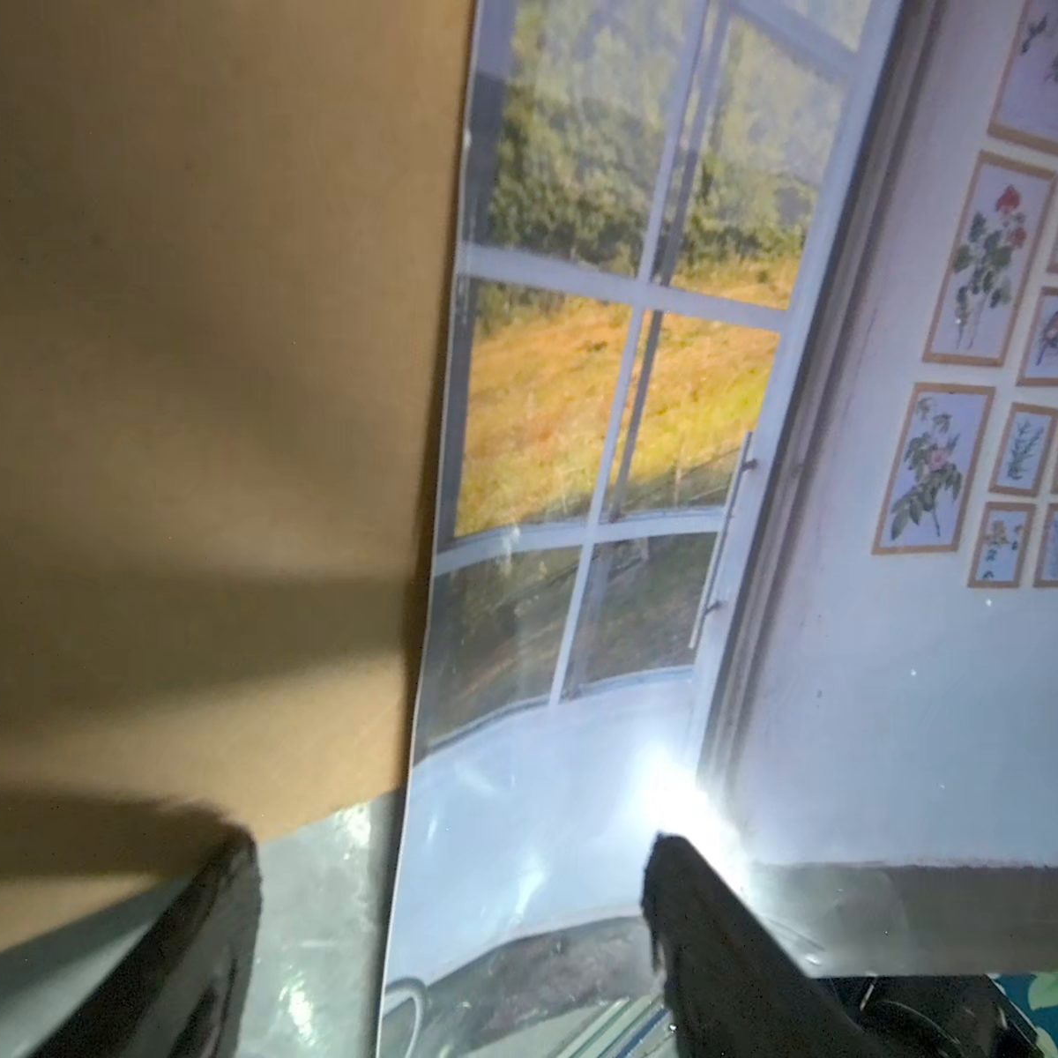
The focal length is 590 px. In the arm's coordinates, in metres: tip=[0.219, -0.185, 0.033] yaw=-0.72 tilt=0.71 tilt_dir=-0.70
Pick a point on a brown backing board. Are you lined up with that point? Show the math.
Brown backing board: at (15, 367)
Spot straight below the gripper: (380, 786)
Offset right in the image ≈ -0.035 m
Offset up in the image ≈ 0.075 m
Image right, in the arm's axes = (cos(yaw), sin(yaw)) = (cos(-0.72), sin(-0.72)) = (0.752, -0.659)
Image up, in the arm's axes = (-sin(yaw), cos(yaw)) = (0.659, 0.752)
Move = offset right × image right + offset up × image up = -0.035 × (0.752, -0.659) + 0.075 × (0.659, 0.752) = (0.023, 0.079) m
Target = tip + move = (0.219, -0.185) + (0.023, 0.079) = (0.242, -0.106) m
Length of the move = √(0.023² + 0.079²) = 0.082 m
Lined up (within 0.02 m)? 0.082 ≥ 0.02, so no
